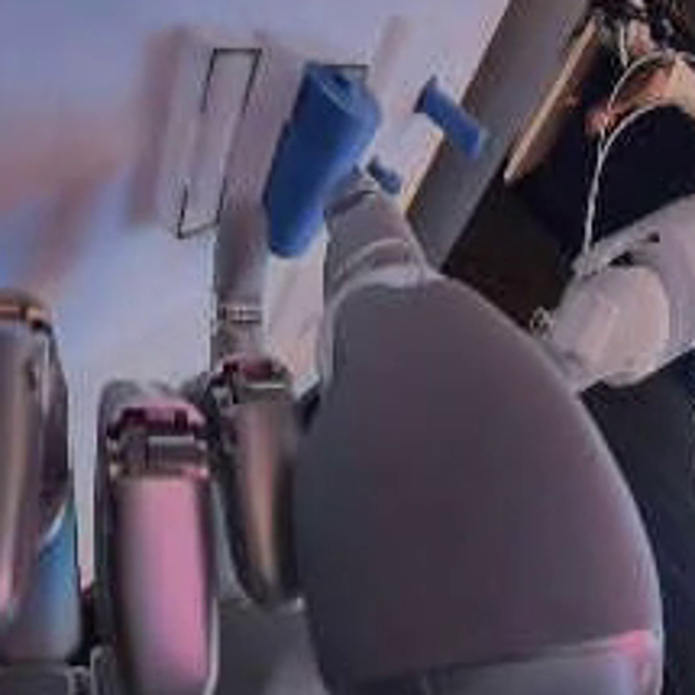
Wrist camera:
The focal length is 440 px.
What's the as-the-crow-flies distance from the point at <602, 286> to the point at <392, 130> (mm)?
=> 231mm
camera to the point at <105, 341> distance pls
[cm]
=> 15.1cm
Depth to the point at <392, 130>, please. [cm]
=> 23.7cm
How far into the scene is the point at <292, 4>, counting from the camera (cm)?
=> 12.7cm
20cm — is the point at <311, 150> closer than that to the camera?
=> Yep
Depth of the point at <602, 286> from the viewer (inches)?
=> 13.5in
